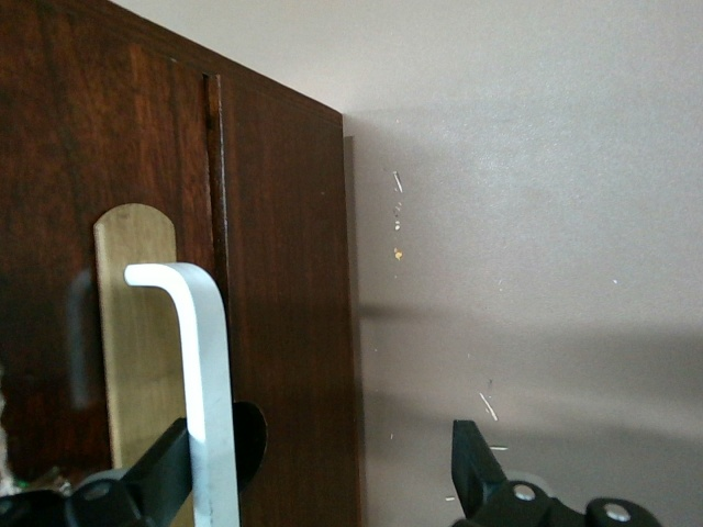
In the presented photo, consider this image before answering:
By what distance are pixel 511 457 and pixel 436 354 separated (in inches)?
2.71

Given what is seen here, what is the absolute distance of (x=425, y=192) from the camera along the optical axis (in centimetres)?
25.0

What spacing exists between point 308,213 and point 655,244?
170mm

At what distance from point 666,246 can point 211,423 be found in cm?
20.6

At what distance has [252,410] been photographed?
186 mm

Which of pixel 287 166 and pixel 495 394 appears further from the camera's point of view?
pixel 495 394

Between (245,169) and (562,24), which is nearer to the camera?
(245,169)

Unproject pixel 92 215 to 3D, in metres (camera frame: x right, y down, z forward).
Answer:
(-0.083, -0.017, 0.133)

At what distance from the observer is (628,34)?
196 mm

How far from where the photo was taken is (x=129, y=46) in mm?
145

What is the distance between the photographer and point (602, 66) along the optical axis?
20.2 centimetres

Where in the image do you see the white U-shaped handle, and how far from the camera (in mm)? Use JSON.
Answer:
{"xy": [208, 384], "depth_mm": 131}

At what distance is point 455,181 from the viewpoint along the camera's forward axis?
0.791 feet

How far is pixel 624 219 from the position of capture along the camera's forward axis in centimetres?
20.2

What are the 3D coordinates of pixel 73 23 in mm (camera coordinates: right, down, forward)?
(-86, -75, 129)

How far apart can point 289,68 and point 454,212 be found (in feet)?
0.515

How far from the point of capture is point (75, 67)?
0.425 ft

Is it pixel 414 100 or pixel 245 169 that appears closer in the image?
pixel 245 169
